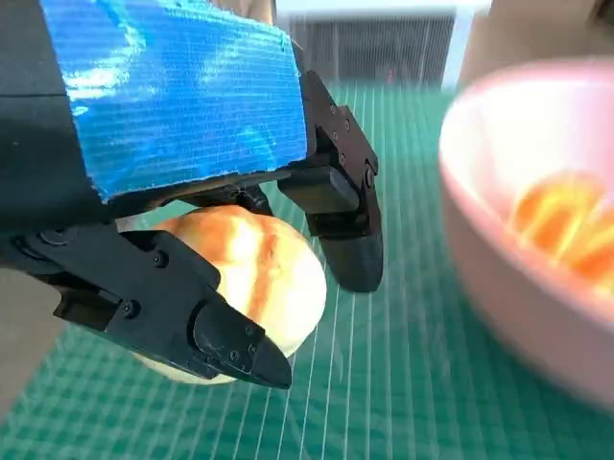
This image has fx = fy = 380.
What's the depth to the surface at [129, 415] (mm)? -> 180 millimetres
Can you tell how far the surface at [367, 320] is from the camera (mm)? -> 215 millimetres
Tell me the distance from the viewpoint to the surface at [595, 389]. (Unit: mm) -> 122 millimetres
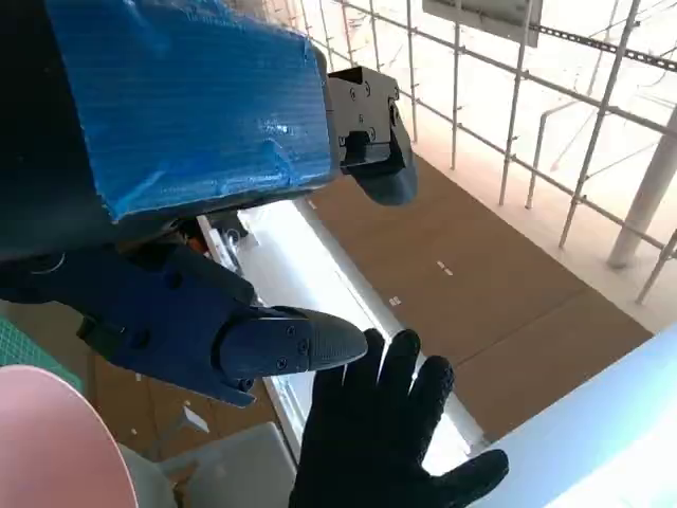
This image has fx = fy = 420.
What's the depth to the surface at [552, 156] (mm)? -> 2855 millimetres
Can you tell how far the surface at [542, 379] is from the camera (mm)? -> 1733 millimetres
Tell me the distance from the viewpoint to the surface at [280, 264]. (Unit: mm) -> 2925 millimetres
